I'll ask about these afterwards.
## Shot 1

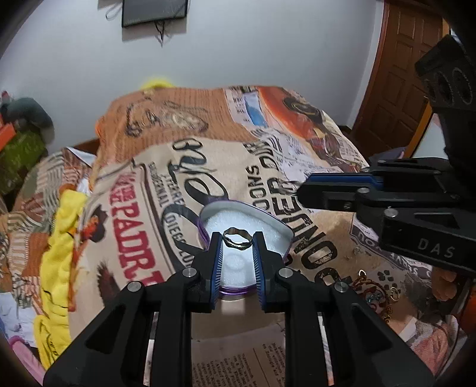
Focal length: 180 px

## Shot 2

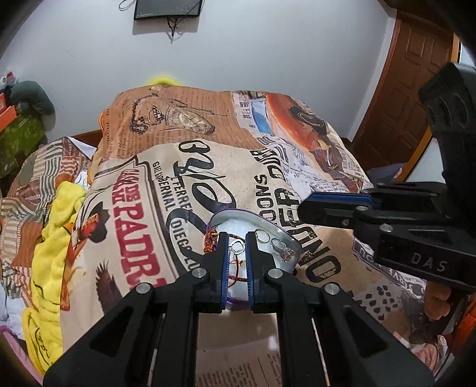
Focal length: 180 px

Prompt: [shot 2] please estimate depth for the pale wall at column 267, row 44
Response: About 981 mm

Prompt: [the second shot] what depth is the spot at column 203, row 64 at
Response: About 988 mm

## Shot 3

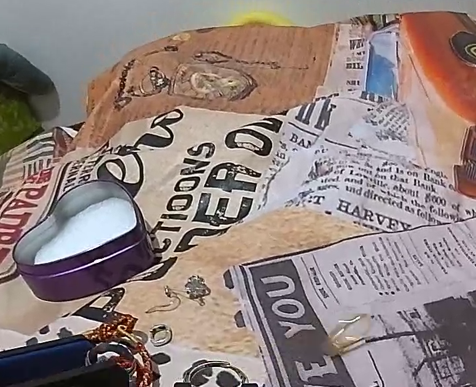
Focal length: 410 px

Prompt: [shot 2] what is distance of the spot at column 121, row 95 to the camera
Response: About 429 mm

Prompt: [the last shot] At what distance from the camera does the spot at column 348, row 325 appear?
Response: About 174 mm

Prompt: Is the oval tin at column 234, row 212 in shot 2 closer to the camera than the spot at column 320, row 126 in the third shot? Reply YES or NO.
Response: YES

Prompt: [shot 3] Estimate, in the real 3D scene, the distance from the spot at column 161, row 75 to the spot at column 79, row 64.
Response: About 1141 mm

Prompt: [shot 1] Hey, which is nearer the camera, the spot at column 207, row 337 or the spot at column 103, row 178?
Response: The spot at column 207, row 337

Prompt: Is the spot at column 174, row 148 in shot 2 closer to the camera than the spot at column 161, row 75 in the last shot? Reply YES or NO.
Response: YES

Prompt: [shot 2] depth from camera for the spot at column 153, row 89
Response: About 465 mm

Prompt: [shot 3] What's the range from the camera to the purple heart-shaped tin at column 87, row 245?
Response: About 273 mm

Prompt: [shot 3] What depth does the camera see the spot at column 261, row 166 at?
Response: About 341 mm

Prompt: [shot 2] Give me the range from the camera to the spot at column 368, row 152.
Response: About 1659 mm

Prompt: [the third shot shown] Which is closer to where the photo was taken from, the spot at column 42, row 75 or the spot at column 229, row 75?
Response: The spot at column 229, row 75

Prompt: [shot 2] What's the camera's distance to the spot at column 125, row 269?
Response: About 133 mm

